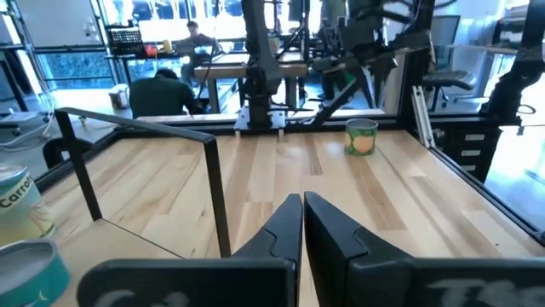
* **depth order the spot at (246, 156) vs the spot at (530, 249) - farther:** the spot at (246, 156)
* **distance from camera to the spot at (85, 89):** 419.0 cm
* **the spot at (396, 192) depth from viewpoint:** 43.9 cm
